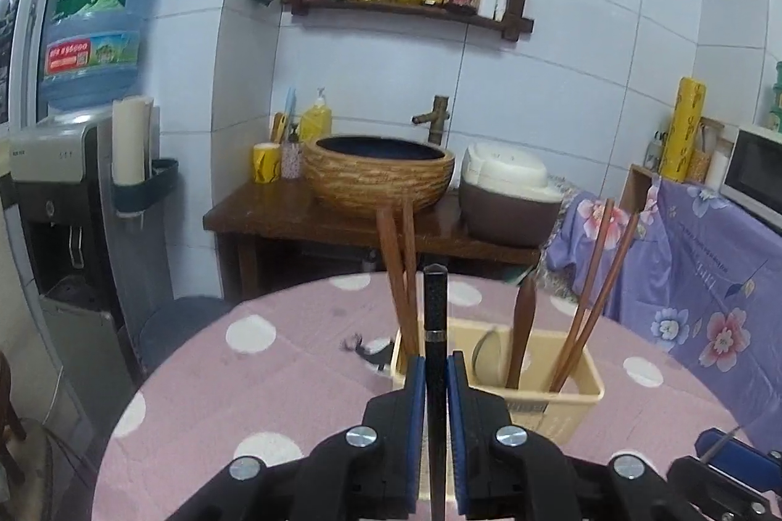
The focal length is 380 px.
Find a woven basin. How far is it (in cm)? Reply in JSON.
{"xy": [358, 174], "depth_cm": 78.3}
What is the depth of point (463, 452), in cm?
8.3
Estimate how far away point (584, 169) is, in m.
1.260
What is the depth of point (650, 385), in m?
0.468
